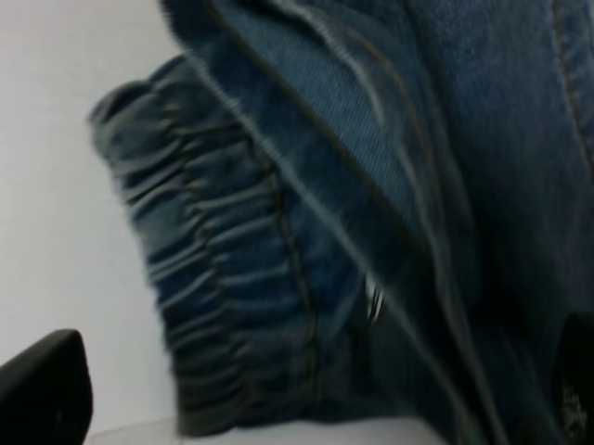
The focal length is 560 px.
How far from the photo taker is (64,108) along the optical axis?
0.16 metres

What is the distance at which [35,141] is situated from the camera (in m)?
0.16

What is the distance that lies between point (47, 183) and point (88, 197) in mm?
11

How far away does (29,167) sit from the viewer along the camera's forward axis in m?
0.16

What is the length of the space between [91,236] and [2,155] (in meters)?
0.03

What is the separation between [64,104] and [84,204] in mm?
29

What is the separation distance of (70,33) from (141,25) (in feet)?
0.07

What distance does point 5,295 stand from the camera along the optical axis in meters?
0.16

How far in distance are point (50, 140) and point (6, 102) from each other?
15mm

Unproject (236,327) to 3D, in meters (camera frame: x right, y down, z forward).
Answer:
(-0.017, 0.026, 0.144)

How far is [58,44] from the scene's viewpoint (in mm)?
161

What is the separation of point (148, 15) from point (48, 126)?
42 millimetres

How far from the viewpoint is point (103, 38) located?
0.531 feet

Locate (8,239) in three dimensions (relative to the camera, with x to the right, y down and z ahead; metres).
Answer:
(-0.082, 0.004, 0.159)

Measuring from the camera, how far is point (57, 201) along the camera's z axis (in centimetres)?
16.2

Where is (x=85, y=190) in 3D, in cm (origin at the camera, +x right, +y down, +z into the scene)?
(-6.2, -1.0, 16.3)

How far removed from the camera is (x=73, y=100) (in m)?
0.16

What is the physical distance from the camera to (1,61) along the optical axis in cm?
15.7
